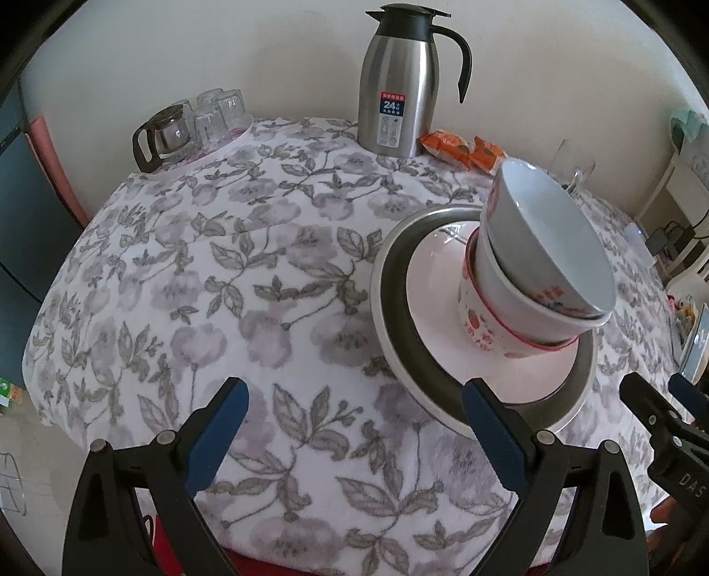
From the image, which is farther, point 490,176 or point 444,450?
point 490,176

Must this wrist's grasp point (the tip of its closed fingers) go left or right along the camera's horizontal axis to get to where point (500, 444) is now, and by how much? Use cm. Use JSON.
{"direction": "right", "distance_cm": 5.0}

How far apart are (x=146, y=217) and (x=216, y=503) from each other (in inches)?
16.38

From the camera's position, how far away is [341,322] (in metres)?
0.254

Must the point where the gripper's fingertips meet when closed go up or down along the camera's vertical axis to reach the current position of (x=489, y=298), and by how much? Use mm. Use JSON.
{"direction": "up", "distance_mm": 38}

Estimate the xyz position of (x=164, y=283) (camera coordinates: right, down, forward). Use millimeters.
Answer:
(-227, -26, 269)

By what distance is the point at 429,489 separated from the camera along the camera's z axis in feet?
0.594

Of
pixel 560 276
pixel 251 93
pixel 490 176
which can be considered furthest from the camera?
pixel 251 93

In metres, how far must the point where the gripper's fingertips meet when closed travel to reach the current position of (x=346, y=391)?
0.100

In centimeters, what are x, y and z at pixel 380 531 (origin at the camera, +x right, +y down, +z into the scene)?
(2.2, 18.4, 16.3)

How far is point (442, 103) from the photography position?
428mm

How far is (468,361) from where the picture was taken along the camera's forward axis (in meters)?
0.179

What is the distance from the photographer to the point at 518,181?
0.145m

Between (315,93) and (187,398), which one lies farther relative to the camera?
(315,93)

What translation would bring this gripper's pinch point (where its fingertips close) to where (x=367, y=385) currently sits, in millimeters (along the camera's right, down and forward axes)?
(12, 35, 95)

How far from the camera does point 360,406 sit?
217mm

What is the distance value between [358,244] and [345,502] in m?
0.258

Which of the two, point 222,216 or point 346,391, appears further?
point 222,216

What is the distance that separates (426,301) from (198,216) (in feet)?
1.064

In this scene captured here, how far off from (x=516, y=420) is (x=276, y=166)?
440mm

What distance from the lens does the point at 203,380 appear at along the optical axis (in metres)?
0.220

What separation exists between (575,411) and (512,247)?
15.8cm

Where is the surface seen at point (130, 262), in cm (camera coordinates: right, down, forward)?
(-31.2, -5.9, 28.4)

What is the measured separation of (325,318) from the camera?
10.07 inches

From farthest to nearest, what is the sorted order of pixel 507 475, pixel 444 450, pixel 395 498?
pixel 444 450
pixel 395 498
pixel 507 475

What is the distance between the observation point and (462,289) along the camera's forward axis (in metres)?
0.189

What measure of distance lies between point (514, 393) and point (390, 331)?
104 mm
